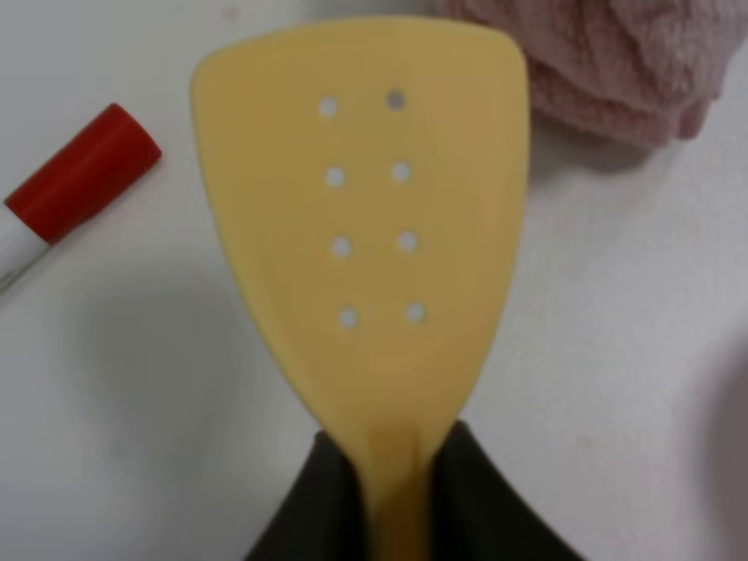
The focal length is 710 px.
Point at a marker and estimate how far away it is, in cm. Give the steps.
Pixel: (70, 187)
Opposite edges: (37, 170), (83, 223)
Apparent span = sqrt((83 - 37)**2 + (223 - 170)**2) = 70 px
True span ~ 1.7 cm
Depth = focal length * true span / apparent span = 710 * 1.7 / 70 = 17.2 cm
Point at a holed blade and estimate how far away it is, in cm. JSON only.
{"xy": [368, 209], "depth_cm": 9.3}
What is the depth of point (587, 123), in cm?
18.2
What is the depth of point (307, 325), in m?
0.093
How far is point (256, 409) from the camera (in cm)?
17.5
